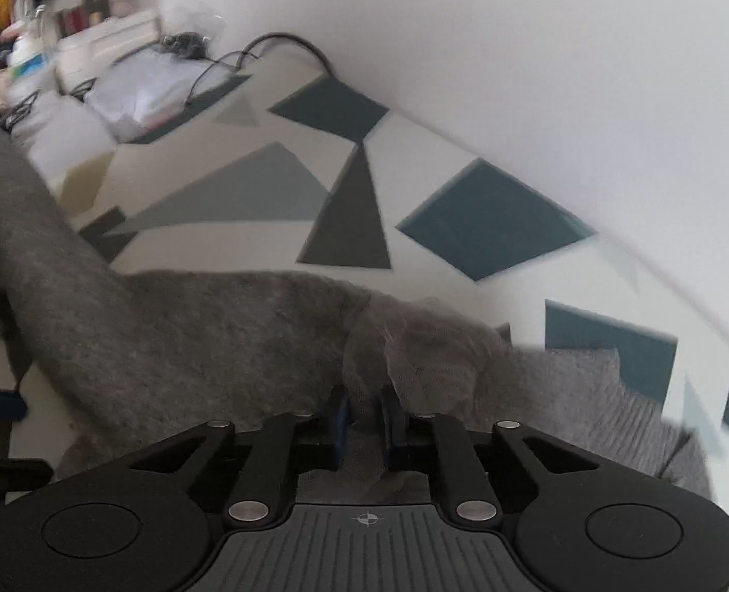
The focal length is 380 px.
Q1. Estimate how far from the lens the sweater located at 226,338 is.
A1. 15.8cm

Q2. Estimate depth: the white wall located at 537,74.
A2. 21.8cm

Q3. Quick one: depth of point 345,326?
A3. 16.5cm

Q4. Estimate depth: point 137,328.
A4. 15.5cm

Q5. Using depth, how far is point 137,328 from point 586,299?
A5. 25.5cm

Q6. How far back from point 495,522 is point 527,159 along the optical axis?
A6. 21.3cm

Q7. How far off is point 374,16 from whoever took this picture?
A7. 27.3cm

